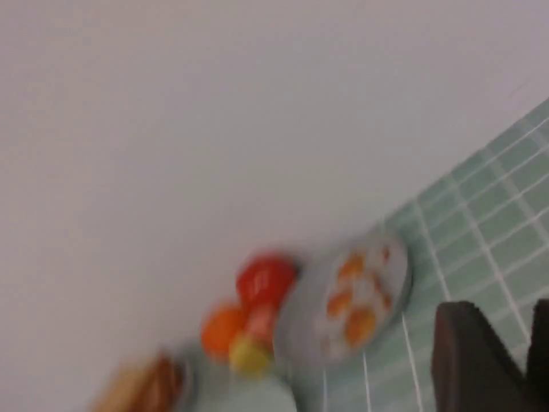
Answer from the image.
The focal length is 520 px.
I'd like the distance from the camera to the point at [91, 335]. 75.9cm.
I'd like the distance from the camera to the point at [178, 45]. 53.7cm.
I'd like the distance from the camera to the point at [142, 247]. 67.4cm.
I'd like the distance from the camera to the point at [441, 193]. 57.6cm.
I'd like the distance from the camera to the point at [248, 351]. 58.0cm.
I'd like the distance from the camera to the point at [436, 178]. 60.4cm.
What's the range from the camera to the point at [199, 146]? 59.6cm.
